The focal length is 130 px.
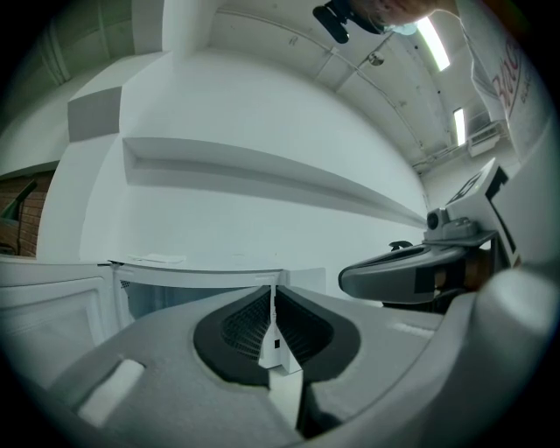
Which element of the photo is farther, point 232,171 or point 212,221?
point 232,171

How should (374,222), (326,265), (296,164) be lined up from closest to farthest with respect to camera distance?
(296,164)
(326,265)
(374,222)

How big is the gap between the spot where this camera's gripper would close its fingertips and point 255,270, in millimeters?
160

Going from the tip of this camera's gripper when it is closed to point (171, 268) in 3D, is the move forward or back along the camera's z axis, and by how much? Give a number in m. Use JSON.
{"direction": "forward", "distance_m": 0.080}

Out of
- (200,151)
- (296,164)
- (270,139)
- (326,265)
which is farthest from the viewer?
(326,265)

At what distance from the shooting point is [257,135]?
563 mm

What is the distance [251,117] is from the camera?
578mm

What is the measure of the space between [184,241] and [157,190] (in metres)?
0.278

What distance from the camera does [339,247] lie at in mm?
835

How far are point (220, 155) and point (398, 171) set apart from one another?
241.3cm

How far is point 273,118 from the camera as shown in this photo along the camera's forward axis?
2.095 feet

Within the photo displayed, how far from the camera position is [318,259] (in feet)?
2.431

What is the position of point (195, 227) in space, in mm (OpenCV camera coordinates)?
(-367, 24, 522)

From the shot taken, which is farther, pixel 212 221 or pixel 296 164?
pixel 296 164

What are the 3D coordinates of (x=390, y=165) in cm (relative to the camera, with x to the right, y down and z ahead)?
(151.6, -76.1, 140.3)

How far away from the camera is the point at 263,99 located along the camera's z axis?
2.161 feet

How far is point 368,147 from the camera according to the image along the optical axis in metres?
1.167

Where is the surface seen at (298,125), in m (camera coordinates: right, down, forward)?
(0.122, -0.602, 0.715)

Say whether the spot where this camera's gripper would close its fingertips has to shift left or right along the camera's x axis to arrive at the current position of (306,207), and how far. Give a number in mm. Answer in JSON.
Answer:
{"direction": "right", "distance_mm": 159}

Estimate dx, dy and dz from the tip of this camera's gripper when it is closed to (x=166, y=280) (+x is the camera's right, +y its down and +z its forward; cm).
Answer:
(-20.8, 5.1, 7.1)

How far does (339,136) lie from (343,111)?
700 millimetres

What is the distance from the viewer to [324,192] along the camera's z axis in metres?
0.888

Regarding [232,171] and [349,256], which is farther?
[349,256]

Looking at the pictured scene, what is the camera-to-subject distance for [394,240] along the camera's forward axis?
1.246 m

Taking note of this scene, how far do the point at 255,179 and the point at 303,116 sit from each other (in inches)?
23.07

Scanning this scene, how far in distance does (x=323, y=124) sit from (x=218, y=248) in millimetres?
1100

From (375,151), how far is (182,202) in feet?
6.186
